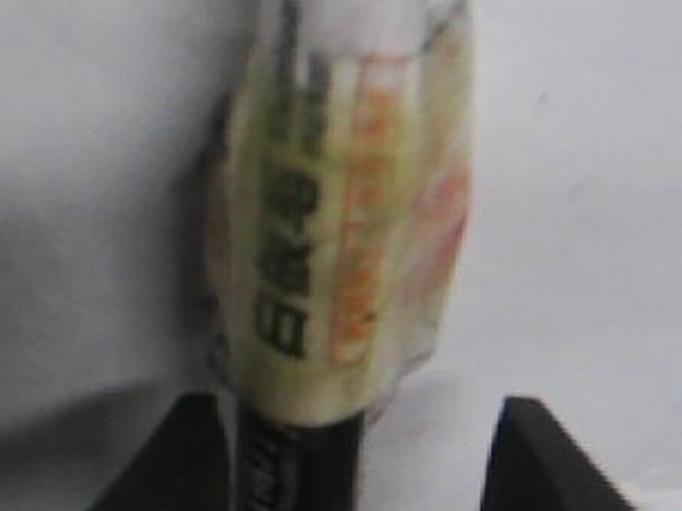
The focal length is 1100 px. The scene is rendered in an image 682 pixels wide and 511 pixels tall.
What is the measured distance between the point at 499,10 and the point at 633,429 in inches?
2.87

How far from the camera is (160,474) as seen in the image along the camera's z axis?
96 millimetres

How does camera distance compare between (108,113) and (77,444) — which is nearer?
(108,113)

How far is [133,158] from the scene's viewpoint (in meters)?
0.135

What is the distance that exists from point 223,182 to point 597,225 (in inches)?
2.26

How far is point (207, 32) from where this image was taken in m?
0.128

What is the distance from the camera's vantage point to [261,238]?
0.110 metres

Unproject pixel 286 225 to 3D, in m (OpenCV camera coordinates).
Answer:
(-0.005, -0.003, 0.107)

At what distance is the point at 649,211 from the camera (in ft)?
0.494

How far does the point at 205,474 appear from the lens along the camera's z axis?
0.323ft

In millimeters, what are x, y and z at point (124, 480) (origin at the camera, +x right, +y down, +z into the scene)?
(-18, 18, 92)

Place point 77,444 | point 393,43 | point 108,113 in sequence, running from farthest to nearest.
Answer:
1. point 77,444
2. point 108,113
3. point 393,43

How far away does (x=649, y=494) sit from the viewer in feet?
0.585

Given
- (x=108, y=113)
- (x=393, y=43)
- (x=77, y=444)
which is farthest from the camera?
(x=77, y=444)

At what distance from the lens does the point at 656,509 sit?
18.0cm

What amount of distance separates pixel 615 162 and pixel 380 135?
54 mm

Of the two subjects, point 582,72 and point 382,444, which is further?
point 382,444

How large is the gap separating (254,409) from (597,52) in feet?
0.201

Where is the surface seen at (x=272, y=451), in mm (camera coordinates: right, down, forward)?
(-7, 21, 121)

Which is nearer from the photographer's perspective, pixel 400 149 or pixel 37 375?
pixel 400 149

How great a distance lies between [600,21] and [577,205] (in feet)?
0.086

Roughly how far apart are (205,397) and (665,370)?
84 mm

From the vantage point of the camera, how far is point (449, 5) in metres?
0.125
